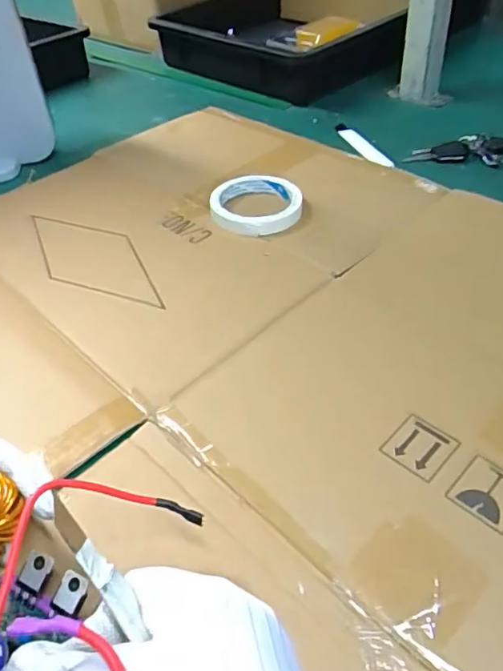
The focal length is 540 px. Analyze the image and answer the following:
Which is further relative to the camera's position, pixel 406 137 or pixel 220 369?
pixel 406 137

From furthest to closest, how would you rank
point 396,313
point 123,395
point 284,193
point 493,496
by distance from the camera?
point 284,193
point 396,313
point 123,395
point 493,496

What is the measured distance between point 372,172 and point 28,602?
0.53 m

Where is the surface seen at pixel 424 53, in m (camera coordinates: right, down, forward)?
(0.233, -0.383, 0.733)

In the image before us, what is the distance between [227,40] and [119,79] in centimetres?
24.0

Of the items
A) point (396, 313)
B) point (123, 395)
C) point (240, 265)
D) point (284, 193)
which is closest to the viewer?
point (123, 395)

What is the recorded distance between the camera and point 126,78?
0.94 meters

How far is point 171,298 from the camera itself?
0.48 m

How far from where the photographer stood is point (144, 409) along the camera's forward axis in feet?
1.30

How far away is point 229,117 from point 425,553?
2.096ft

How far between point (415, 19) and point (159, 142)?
370mm

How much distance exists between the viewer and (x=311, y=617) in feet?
0.94

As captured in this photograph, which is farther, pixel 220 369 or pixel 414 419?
pixel 220 369

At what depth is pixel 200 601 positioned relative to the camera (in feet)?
0.68

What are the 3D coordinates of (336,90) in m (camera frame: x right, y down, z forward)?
(0.129, -0.371, 0.817)

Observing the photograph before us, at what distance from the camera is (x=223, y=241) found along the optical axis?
53.9cm

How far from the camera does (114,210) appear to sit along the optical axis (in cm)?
58.6

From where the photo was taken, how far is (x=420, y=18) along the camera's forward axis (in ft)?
2.30

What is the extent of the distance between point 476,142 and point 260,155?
25.5cm

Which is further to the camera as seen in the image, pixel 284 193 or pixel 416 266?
pixel 284 193

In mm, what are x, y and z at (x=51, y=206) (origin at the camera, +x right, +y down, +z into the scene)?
(-226, -146, 602)

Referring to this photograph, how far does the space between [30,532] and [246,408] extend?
0.518 ft

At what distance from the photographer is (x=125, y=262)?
52.3cm
